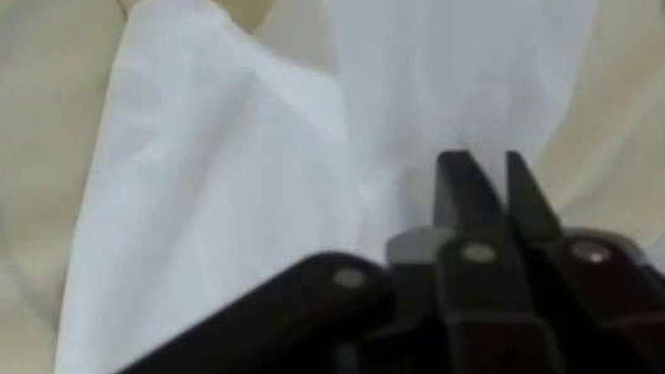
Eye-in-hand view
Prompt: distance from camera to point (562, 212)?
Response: 37.2 centimeters.

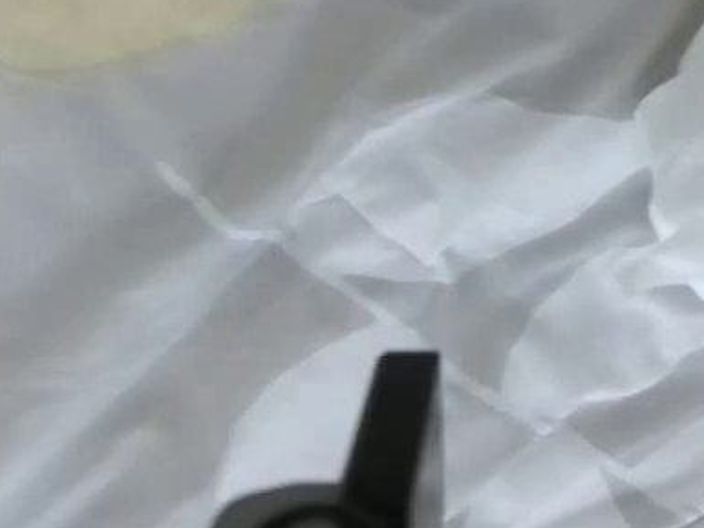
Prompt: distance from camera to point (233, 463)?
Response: 56.4 centimeters.

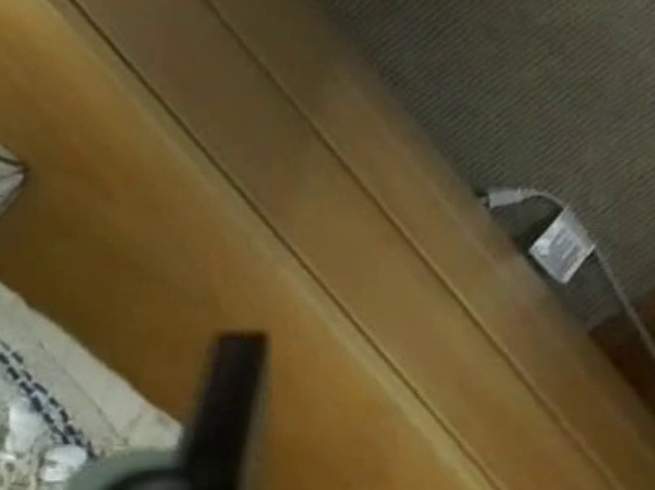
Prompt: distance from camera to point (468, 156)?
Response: 123.1 centimeters.

